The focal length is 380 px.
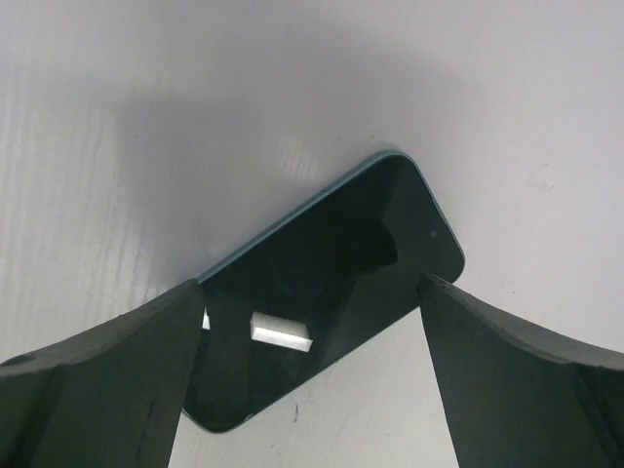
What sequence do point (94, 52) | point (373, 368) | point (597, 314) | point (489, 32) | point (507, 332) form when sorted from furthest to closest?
point (597, 314)
point (373, 368)
point (489, 32)
point (94, 52)
point (507, 332)

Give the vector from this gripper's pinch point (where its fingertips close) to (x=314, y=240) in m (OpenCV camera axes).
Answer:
(0.002, -0.017, 0.010)

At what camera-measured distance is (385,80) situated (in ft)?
0.489

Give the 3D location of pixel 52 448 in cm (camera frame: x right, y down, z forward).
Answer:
(-4.6, 3.7, 6.6)

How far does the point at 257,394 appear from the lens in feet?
0.598

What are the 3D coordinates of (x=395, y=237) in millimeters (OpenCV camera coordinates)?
(36, -1, 166)

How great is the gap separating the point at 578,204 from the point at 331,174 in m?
0.132

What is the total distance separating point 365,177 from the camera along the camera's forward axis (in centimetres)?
15.3

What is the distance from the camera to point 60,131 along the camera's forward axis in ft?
0.432

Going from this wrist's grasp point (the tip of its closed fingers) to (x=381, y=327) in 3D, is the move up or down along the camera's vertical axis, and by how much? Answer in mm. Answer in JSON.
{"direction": "down", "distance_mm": 25}

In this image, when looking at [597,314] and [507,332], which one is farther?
[597,314]

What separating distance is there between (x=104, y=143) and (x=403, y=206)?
0.385 ft

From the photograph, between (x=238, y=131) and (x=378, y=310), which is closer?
(x=238, y=131)

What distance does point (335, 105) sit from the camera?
0.487 feet

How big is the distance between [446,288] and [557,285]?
123 mm

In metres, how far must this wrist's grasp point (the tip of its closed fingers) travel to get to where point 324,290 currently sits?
0.021

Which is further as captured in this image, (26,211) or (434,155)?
(434,155)

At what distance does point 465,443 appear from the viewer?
0.106 metres

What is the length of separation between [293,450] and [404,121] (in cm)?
18.1

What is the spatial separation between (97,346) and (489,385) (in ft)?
0.300

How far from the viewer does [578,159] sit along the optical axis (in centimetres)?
18.2

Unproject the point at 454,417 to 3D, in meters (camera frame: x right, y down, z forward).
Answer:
(0.043, 0.054, 0.113)

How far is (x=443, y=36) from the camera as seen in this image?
0.486ft

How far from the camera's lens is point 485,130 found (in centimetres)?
16.6

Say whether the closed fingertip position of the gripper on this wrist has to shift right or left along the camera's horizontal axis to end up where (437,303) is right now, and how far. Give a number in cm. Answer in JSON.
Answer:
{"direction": "right", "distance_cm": 4.3}

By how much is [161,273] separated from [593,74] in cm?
20.8

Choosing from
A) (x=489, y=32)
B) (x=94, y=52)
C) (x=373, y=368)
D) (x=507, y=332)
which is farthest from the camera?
(x=373, y=368)
